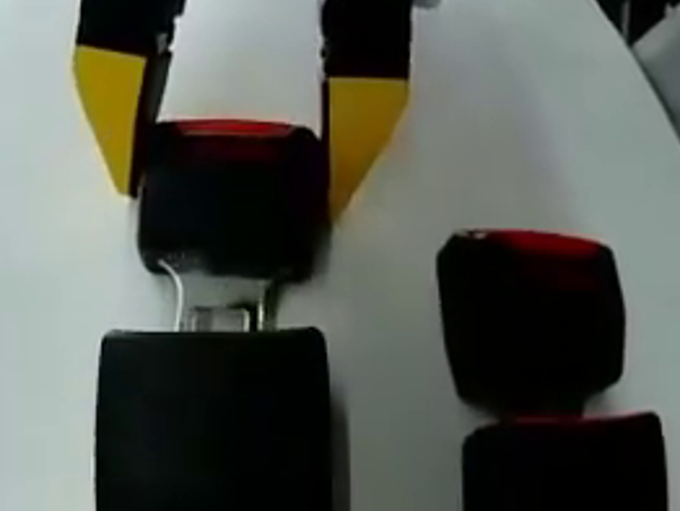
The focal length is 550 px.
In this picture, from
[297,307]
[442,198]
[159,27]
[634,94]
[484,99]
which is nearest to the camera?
[159,27]

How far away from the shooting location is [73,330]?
140 millimetres

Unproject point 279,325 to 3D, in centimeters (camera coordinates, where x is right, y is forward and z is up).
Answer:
(-1.7, 15.2, -2.0)

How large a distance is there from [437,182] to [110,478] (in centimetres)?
14.0

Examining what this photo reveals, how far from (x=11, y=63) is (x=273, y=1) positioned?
119 mm

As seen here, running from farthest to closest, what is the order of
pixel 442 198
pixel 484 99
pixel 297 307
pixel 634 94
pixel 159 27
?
pixel 634 94 > pixel 484 99 > pixel 442 198 > pixel 297 307 > pixel 159 27

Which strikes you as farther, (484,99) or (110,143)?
(484,99)

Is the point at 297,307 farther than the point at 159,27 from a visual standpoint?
Yes

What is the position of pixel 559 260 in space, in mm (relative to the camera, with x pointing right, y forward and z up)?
(60, 142, 0)

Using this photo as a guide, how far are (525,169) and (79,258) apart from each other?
16.0 cm

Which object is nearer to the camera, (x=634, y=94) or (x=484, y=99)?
(x=484, y=99)

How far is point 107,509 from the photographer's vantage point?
9.3cm

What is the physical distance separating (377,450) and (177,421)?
59mm

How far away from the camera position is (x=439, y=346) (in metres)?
0.157

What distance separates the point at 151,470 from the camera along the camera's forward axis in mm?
97

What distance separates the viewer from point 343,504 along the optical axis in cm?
13.0

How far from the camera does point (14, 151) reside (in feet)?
0.554

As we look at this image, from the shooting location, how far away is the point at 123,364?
0.106 metres

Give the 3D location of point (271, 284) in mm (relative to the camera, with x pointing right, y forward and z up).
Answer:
(-19, 148, -8)

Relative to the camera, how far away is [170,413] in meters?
0.103

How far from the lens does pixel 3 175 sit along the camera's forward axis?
0.163m

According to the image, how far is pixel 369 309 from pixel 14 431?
0.348 ft

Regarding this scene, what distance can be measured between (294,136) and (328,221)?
3.1 centimetres
